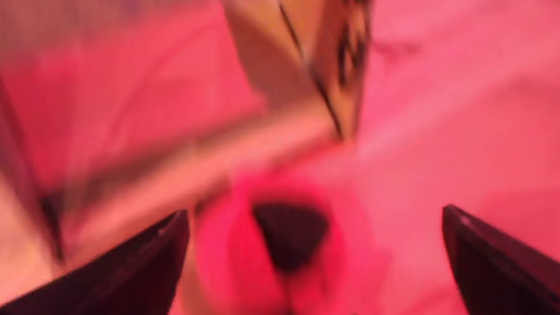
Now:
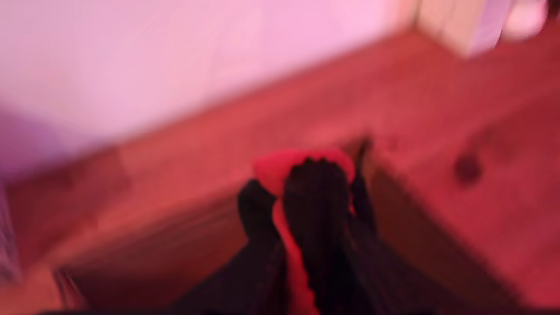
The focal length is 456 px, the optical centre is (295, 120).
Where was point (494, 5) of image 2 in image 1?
out of view
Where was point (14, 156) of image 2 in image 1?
out of view
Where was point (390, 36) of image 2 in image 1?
out of view
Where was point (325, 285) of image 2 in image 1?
moved
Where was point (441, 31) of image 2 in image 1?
out of view
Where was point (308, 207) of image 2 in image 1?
moved
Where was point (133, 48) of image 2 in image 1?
out of view
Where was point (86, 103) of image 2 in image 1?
out of view
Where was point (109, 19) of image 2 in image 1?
out of view
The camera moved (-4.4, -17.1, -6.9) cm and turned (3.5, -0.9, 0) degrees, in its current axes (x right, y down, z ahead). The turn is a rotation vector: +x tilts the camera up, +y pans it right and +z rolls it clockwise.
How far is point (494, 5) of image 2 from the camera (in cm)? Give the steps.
Same point in image 1: out of view, so can't triangulate
Depth by eye ~ 56.1 cm
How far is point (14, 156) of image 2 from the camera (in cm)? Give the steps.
Same point in image 1: out of view, so can't triangulate
Depth by eye ~ 44.9 cm
